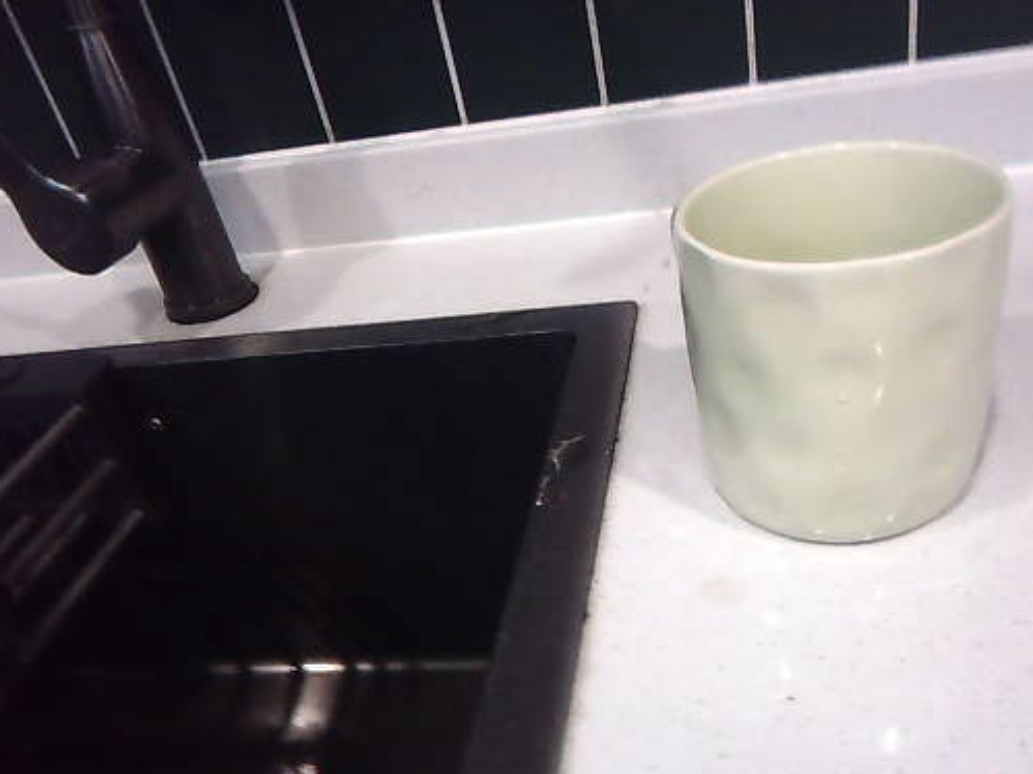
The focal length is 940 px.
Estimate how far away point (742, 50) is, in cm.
48.0
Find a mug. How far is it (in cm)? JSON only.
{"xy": [843, 268], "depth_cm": 22.6}
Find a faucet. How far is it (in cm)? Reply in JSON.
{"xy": [87, 212], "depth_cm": 41.8}
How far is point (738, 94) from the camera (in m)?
0.486
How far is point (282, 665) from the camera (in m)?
0.552
